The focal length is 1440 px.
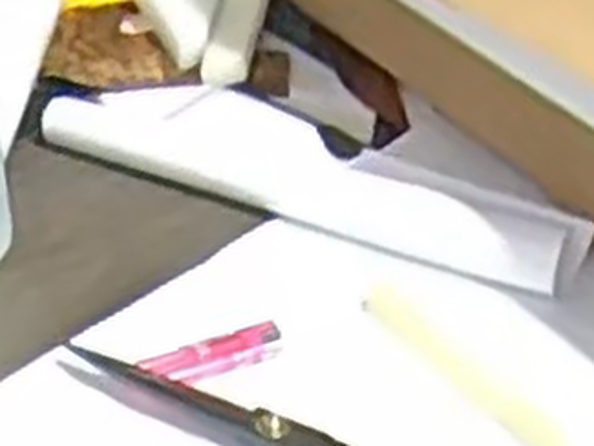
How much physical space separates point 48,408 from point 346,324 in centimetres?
16.1

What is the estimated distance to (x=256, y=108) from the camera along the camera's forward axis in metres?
0.881

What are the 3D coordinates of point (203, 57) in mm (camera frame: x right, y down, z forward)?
(-60, -107, 943)

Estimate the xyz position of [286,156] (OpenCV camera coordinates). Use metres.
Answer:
(-0.007, -0.039, 0.851)

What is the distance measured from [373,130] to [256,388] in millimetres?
240

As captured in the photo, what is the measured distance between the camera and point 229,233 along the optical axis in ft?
2.664

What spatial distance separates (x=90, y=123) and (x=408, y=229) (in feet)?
0.673

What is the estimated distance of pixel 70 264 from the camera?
785mm

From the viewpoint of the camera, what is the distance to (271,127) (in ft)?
2.851

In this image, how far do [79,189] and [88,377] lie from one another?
160 millimetres

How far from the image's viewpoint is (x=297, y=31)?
0.985 m

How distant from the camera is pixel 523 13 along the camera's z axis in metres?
0.809

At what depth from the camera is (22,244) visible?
792 millimetres

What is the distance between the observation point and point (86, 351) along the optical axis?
2.373 ft

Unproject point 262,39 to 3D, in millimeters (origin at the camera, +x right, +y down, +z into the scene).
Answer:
(-24, -123, 986)

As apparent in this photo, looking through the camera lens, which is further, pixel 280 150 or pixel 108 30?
pixel 108 30

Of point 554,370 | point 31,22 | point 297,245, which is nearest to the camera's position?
point 554,370

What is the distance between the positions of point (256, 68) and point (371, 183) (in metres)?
0.178

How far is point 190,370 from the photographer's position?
720mm

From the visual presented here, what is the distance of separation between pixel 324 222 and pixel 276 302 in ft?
0.245

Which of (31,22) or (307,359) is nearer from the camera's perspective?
(307,359)

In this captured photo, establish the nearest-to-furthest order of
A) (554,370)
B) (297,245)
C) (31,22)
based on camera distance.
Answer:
1. (554,370)
2. (297,245)
3. (31,22)

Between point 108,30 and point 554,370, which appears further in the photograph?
point 108,30
